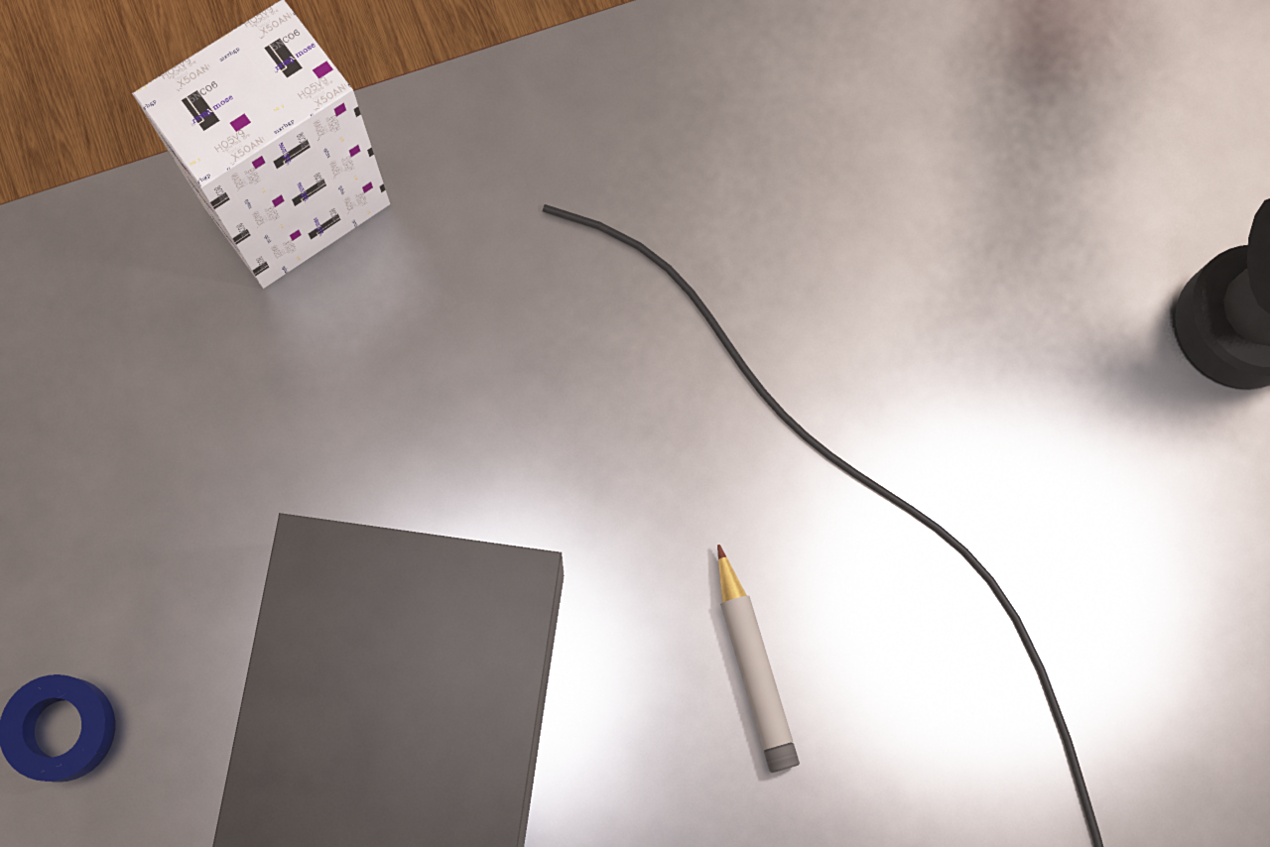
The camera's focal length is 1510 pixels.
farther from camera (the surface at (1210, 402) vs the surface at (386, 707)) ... the surface at (1210, 402)
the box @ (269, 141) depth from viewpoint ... 30.4 in
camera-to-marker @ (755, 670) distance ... 33.4 in
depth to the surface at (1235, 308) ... 34.5 in
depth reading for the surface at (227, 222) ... 32.1 in
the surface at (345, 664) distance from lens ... 30.6 in
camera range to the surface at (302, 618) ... 30.8 in
